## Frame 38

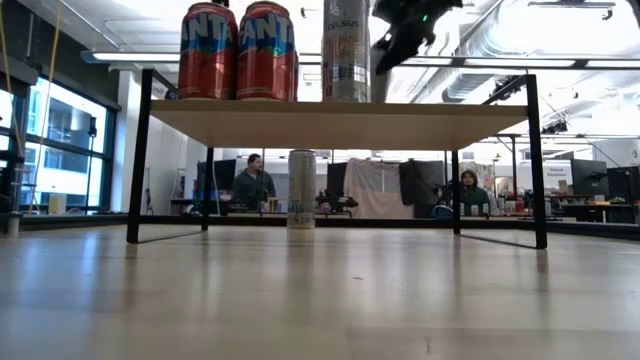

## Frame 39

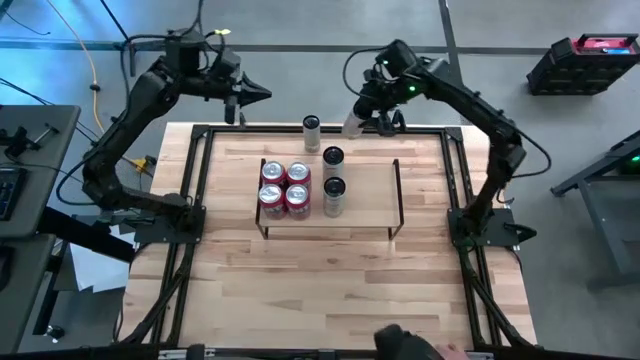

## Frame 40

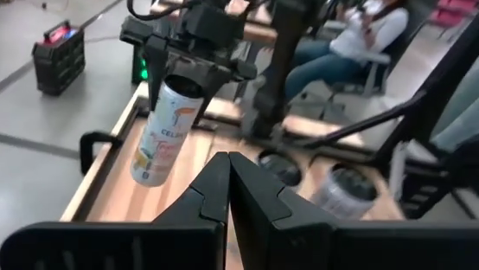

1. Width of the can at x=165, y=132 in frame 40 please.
~5.4 cm
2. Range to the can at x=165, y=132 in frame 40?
~35.3 cm
